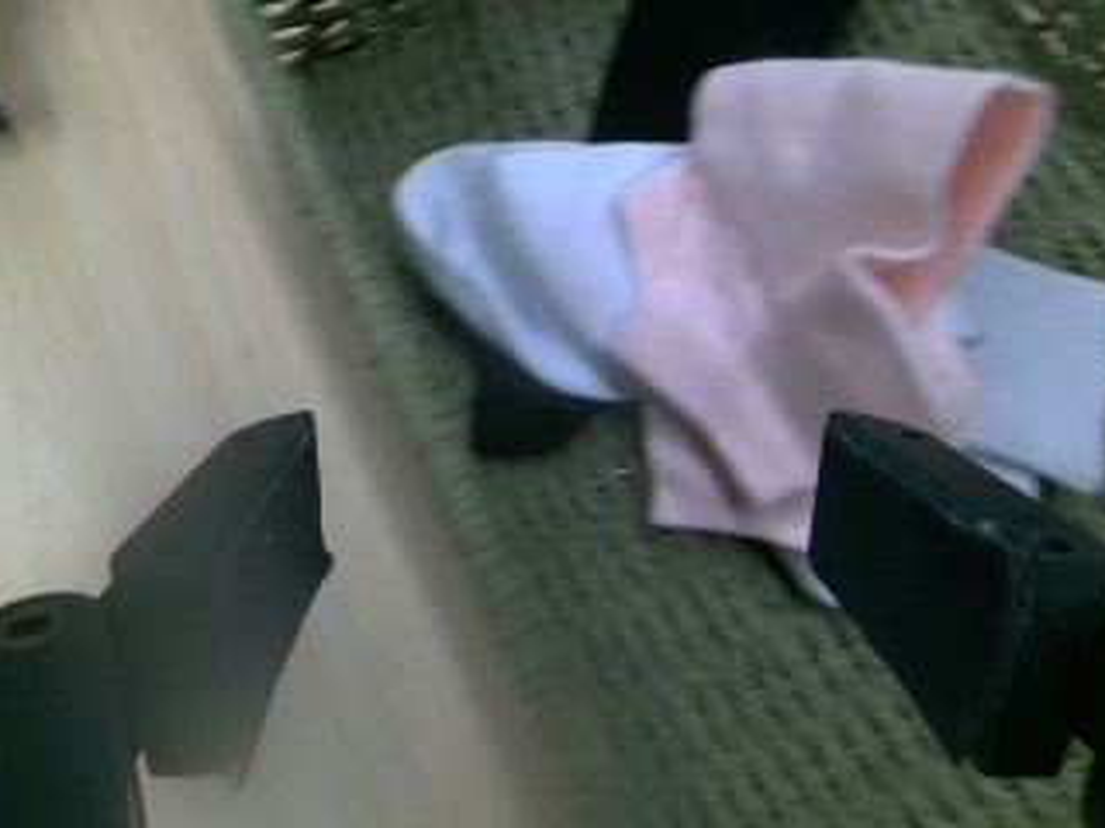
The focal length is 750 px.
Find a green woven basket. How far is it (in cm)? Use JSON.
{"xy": [723, 715], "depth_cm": 21.8}
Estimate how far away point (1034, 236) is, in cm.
24.7
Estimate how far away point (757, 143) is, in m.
0.209
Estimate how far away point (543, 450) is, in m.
0.237
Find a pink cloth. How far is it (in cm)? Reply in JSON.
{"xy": [809, 225], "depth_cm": 20.5}
